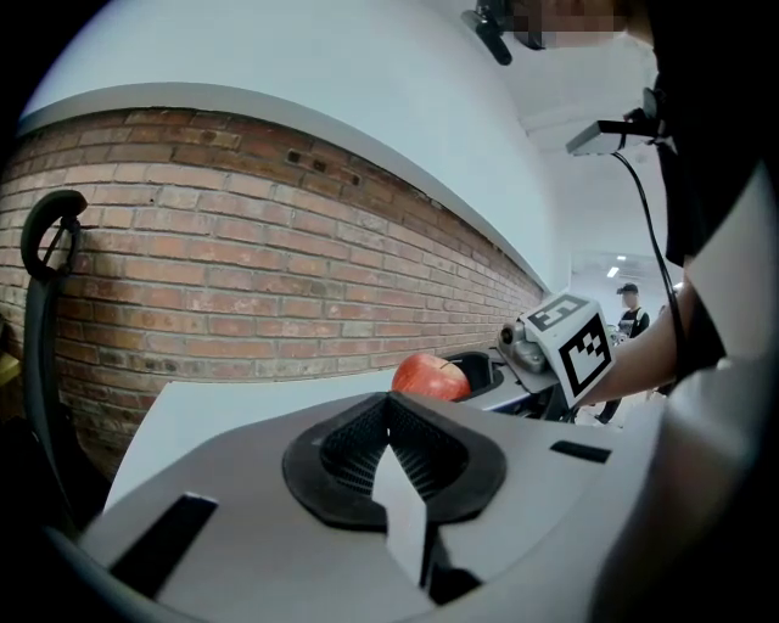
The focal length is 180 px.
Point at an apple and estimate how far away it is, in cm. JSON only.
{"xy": [429, 377], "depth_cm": 15.4}
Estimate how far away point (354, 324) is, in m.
0.590
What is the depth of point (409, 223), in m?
0.652
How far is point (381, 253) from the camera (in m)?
0.607
